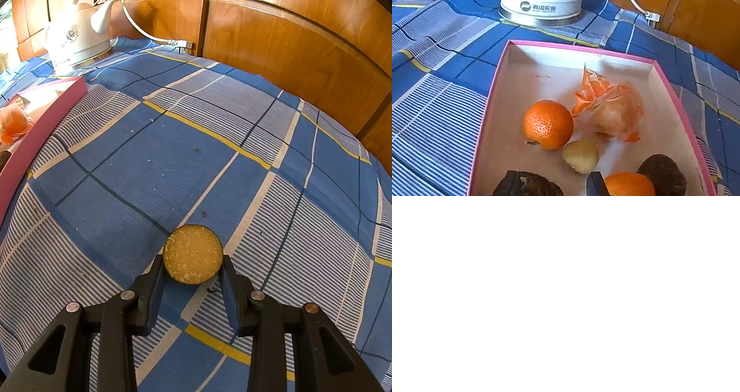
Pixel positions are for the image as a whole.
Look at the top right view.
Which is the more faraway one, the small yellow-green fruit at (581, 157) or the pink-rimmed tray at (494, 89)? The more distant is the pink-rimmed tray.
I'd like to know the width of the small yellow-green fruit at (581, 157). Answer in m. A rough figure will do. Roughly 0.03 metres.
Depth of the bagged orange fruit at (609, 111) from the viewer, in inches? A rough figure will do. The camera is 7 inches from the bagged orange fruit at (609, 111).
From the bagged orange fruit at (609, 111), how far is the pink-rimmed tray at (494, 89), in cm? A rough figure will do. The distance is about 10 centimetres.
